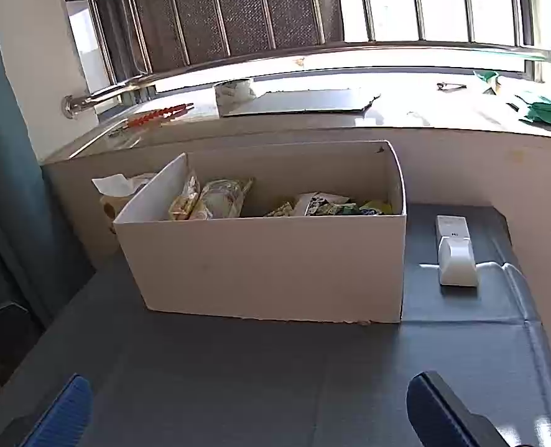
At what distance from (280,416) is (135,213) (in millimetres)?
271

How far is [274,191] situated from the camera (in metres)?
0.534

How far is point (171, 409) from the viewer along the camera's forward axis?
301 millimetres

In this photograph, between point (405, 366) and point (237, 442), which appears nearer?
point (237, 442)

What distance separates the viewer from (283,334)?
0.369 meters

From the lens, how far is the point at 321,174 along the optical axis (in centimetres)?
50.8

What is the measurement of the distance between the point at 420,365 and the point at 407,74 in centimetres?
87.9

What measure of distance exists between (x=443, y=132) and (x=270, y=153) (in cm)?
25.4

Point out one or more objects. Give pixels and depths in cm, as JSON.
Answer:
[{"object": "grey table", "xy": [253, 397], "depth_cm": 30.6}]

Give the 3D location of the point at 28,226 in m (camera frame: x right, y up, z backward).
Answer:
(-0.500, 0.007, -0.667)

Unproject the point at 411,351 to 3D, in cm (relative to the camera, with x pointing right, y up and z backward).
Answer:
(12.7, -11.5, -32.4)

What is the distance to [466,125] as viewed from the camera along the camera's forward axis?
51.3cm

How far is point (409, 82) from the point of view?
2.780 ft

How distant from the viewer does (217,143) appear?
611 mm

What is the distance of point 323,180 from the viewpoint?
51.1cm

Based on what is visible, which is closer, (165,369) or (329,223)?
(329,223)

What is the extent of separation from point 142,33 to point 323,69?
1.756 ft
